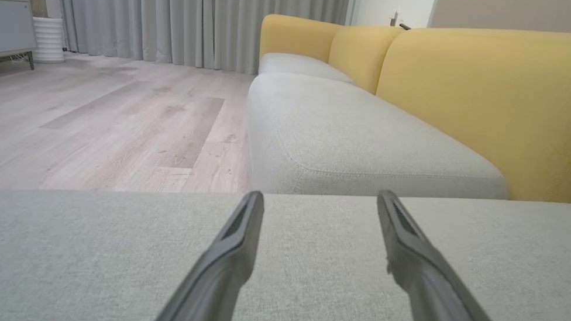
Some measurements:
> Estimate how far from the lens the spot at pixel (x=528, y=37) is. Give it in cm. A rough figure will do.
70 centimeters
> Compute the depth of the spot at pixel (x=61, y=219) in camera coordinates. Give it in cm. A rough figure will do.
28 centimeters
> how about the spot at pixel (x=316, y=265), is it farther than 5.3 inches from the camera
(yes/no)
yes
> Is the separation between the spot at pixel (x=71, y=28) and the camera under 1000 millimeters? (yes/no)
no
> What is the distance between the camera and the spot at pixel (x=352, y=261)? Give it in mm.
239 millimeters
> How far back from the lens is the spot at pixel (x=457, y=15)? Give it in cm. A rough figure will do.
140 centimeters
